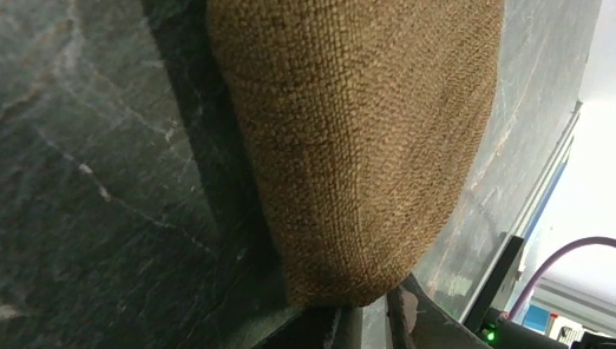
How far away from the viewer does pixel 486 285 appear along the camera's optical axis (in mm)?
356

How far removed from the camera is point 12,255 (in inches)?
2.64

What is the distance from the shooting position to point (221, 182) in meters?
0.094

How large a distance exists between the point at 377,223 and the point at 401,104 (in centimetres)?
2.3

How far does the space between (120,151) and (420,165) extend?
0.054 metres

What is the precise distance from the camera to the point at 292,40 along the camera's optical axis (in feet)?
0.219

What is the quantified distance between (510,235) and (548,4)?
0.636ft

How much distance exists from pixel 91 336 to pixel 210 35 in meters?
0.048

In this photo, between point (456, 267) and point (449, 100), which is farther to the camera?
point (456, 267)

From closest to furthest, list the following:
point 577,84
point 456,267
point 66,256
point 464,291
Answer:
point 66,256 < point 456,267 < point 464,291 < point 577,84

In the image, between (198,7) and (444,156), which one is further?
(444,156)

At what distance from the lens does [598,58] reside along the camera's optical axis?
18.58 inches

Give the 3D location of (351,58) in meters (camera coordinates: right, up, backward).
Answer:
(0.006, 0.016, -0.070)

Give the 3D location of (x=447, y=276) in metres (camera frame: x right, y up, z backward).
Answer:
(0.073, -0.053, -0.257)

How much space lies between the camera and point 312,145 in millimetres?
78

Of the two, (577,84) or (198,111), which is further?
(577,84)

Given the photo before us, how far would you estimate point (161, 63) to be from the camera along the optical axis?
0.076m

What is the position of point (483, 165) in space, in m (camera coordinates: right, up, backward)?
(0.087, 0.004, -0.245)

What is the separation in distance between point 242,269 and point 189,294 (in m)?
0.014

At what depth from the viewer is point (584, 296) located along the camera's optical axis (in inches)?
26.38

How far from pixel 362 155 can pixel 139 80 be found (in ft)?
0.111

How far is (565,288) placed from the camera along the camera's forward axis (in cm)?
68.3

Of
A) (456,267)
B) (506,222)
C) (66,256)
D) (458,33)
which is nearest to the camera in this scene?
(66,256)
